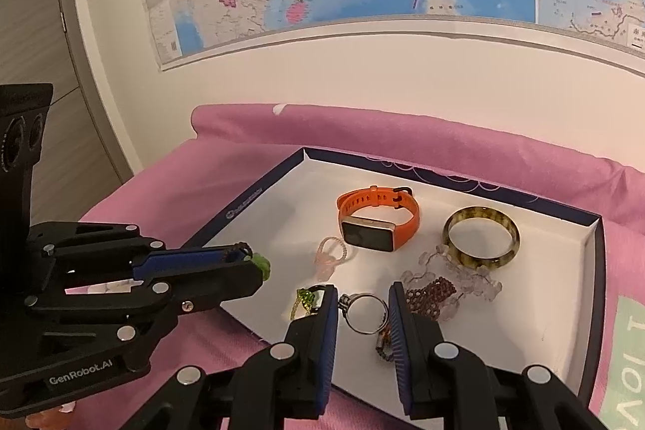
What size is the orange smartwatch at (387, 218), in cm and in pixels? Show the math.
True size ≈ 6.2 cm
Opposite edges: (338, 216), (419, 220)
Apparent size = sqrt((419 - 338)^2 + (220 - 216)^2) = 81 px
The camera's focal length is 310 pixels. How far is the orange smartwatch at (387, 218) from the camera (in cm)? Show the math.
Distance from the camera = focal length * true size / apparent size = 310 * 6.2 / 81 = 23.7 cm
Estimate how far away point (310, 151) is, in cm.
31.9
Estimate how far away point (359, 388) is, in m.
0.156
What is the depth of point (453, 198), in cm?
25.1
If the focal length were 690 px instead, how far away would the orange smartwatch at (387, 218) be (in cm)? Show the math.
Distance from the camera = focal length * true size / apparent size = 690 * 6.2 / 81 = 52.8 cm
